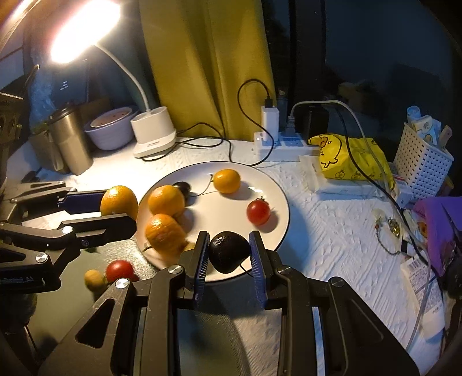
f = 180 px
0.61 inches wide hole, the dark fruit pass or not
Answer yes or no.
no
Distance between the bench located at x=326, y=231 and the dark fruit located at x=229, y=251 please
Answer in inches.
I get 6 inches.
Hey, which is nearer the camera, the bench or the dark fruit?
Going with the dark fruit.
